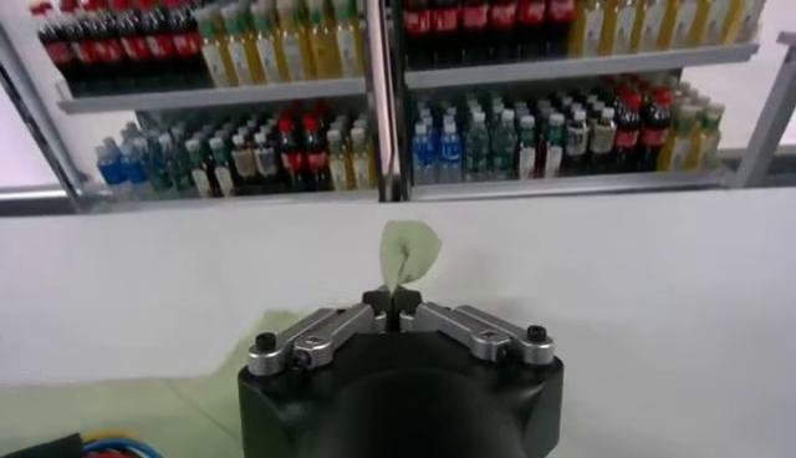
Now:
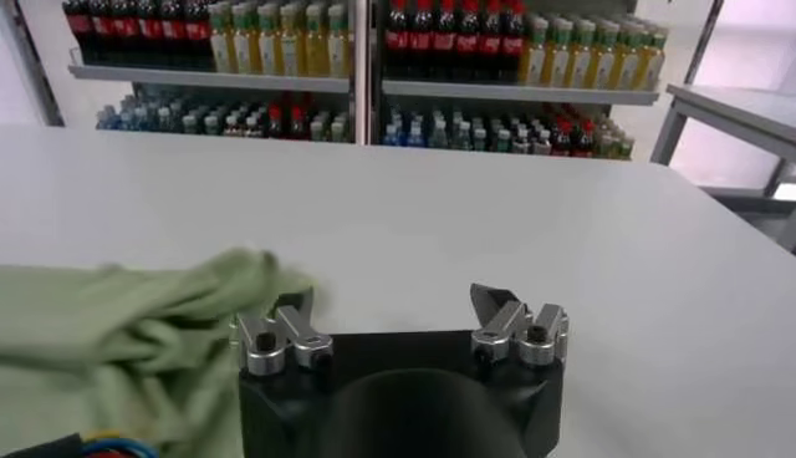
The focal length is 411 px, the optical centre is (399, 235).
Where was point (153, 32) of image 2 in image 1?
[139, 52]
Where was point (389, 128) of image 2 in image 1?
[418, 128]
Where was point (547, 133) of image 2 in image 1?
[611, 112]
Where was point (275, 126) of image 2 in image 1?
[287, 140]
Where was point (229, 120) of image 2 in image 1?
[236, 139]
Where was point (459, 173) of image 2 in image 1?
[553, 249]
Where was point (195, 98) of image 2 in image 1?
[200, 117]
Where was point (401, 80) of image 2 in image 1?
[427, 69]
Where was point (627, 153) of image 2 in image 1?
[714, 125]
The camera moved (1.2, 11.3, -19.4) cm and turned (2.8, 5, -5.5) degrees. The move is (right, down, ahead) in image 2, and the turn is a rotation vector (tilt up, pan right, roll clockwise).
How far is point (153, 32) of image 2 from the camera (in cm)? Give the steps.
In image 1: (139, 52)
Lens distortion: small
Corrected for the turn = (139, 52) rotated by (-2.8, -5, 5.5) degrees = (112, 39)
Disparity in x = 112 - 153 = -41 px
Pixels from centre = 112 - 399 = -287 px
Depth = (focal length · move right - pixels from centre · move ahead) / disparity = (411 · 1.2 - (-287) · (-19.4)) / (-41) = (493.2 - 5567.8) / (-41) = -5074.6 / (-41) = 123.8 cm
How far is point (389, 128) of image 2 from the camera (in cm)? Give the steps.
In image 1: (418, 128)
Lens distortion: small
Corrected for the turn = (418, 128) rotated by (-2.8, -5, 5.5) degrees = (391, 150)
Disparity in y = 150 - 128 = 22 px
Pixels from centre = 150 - 235 = -85 px
Depth = (focal length · move down - pixels from centre · move ahead) / disparity = (411 · 11.3 - (-85) · (-19.4)) / 22 = (4644.3 - 1649) / 22 = 2995.3 / 22 = 136.2 cm
